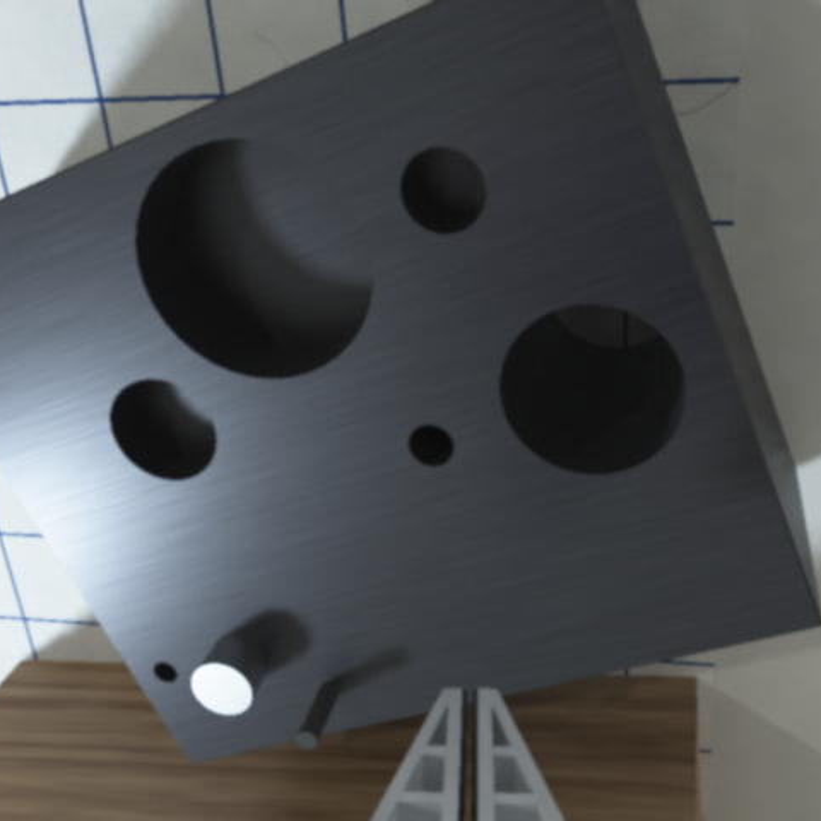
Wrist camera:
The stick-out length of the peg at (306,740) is 15 mm.
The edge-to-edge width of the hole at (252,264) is 43 mm.
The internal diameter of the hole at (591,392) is 32 mm.
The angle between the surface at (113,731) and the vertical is 0°.
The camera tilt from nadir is 29°.
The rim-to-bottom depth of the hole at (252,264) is 16 mm.
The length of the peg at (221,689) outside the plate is 10 mm.
